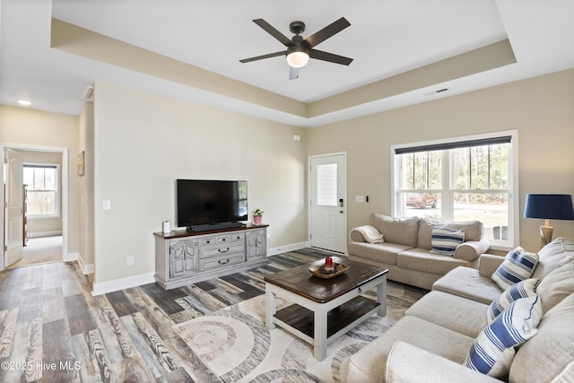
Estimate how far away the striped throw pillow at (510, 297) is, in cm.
172.6
